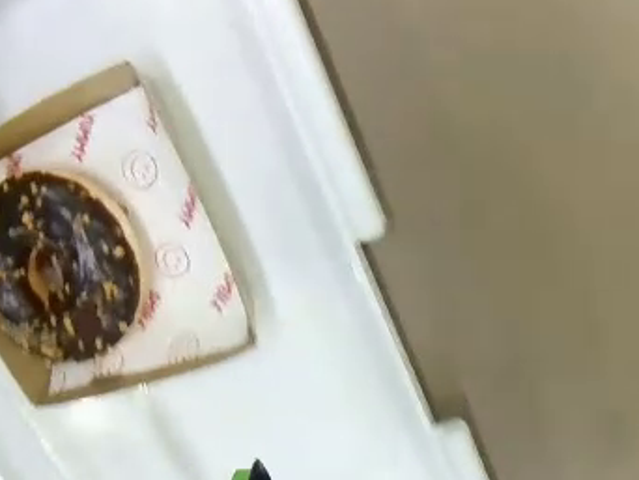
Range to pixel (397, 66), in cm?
about 27.1 centimetres
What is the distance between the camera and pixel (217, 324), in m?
about 0.307 metres
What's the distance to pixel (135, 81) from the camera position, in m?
about 0.275 metres
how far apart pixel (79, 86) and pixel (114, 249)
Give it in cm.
about 7.3 centimetres
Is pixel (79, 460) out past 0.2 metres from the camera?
yep
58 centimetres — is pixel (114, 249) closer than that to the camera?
yep
